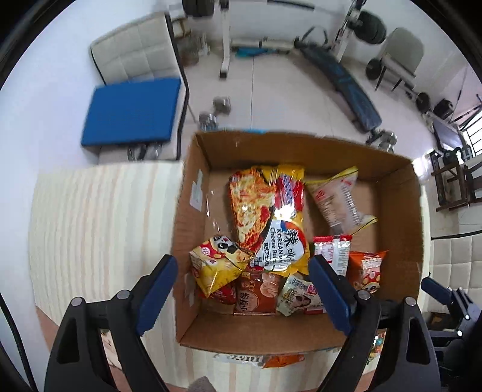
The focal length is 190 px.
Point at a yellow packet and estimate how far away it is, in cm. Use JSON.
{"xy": [218, 260], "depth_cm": 21.7}
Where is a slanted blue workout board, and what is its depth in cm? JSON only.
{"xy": [128, 112], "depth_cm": 58.5}
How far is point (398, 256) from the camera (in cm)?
22.7
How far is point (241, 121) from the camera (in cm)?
117.3
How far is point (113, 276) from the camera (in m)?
0.29
